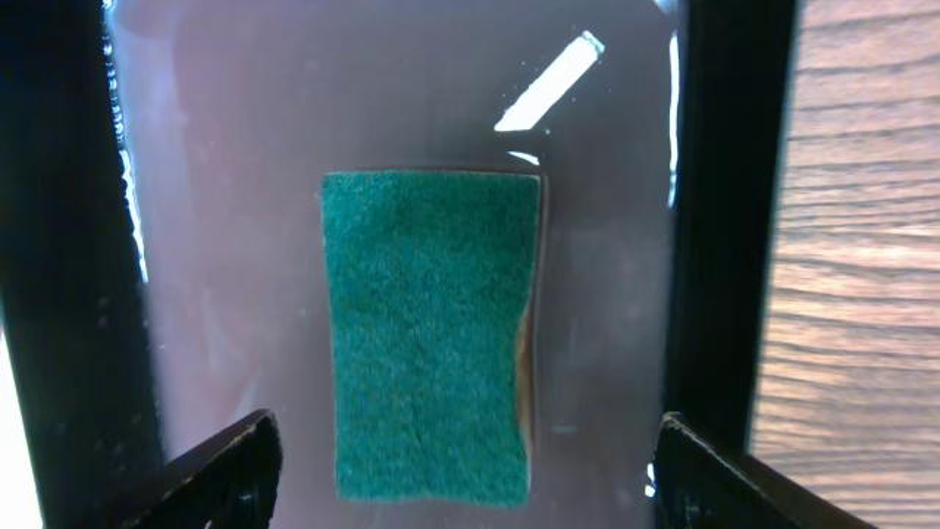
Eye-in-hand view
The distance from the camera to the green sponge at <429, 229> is 11.7cm.
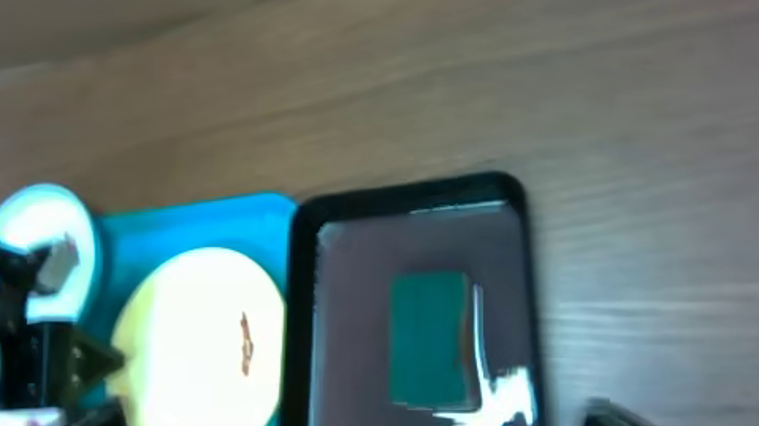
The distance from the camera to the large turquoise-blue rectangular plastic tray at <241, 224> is 48.7cm.
